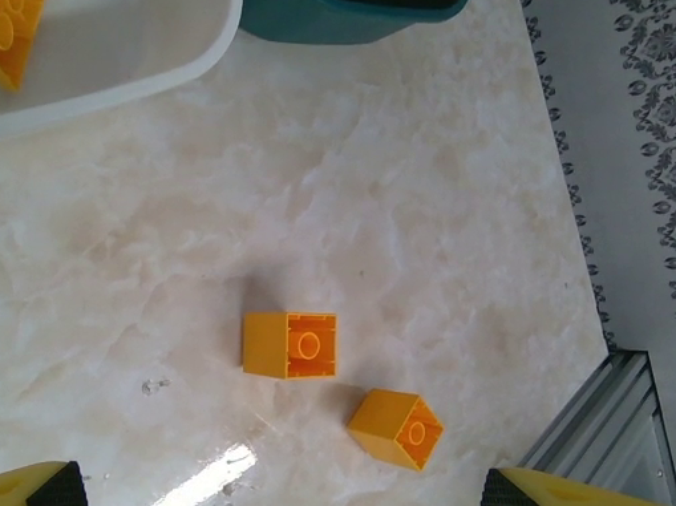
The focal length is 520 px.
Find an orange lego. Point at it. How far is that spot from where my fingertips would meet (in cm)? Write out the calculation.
Where the fingertips would meet: pixel (283, 491), depth ~ 9.4 cm
Orange lego: pixel (396, 428), depth ~ 28.9 cm
Forward = object depth - fingertip depth = 28.9 - 9.4 = 19.5 cm
Right of the fingertips ~ 6.4 cm
Down from the fingertips ~ 3.6 cm
Total distance = sqrt(forward**2 + right**2 + down**2) = sqrt(19.5**2 + 6.4**2 + 3.6**2) = 20.8 cm
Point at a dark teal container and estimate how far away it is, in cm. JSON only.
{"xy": [286, 9], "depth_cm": 25.7}
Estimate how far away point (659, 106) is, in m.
0.481
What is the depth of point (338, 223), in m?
0.322
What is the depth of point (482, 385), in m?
0.404
